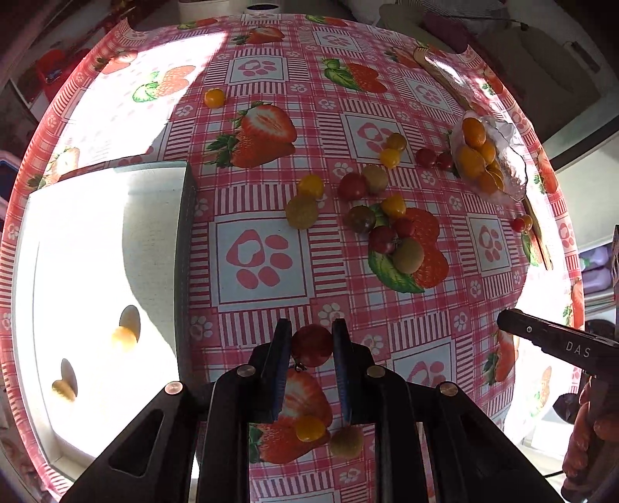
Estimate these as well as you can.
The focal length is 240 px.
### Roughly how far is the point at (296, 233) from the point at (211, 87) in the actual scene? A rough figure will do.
21 cm

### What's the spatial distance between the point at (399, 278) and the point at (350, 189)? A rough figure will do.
8 cm

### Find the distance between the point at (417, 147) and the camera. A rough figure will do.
23 cm

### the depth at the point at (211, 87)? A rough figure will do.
20 cm

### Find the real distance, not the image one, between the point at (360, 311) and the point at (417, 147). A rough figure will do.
19 cm

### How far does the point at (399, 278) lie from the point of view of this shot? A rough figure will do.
19 cm

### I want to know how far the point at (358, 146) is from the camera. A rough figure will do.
21 cm

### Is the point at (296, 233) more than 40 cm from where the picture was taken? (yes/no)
No

